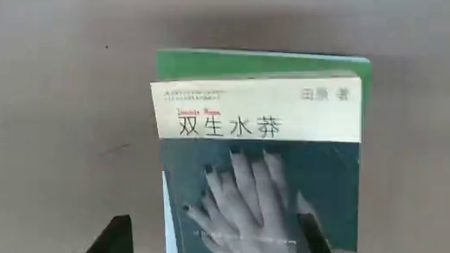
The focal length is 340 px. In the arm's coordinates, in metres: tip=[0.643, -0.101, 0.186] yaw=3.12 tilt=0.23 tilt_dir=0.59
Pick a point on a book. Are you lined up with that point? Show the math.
Book: at (282, 110)
Where the gripper would land: (253, 133)
Gap right in the picture ≈ 0.023 m
Gap up in the picture ≈ 0.021 m
Picture right, in the arm's axes = (cos(yaw), sin(yaw)) = (cos(3.12), sin(3.12)) = (-1.000, 0.022)
Picture up, in the arm's axes = (-sin(yaw), cos(yaw)) = (-0.022, -1.000)
Move = gap right × picture right + gap up × picture up = 0.023 × (-1.000, 0.022) + 0.021 × (-0.022, -1.000) = (-0.023, -0.020) m
Goal = tip + move = (0.643, -0.101) + (-0.023, -0.020) = (0.620, -0.121) m
Length of the move = √((-0.023)² + (-0.020)²) = 0.030 m
Lined up (within 0.02 m)? 0.030 ≥ 0.02, so no
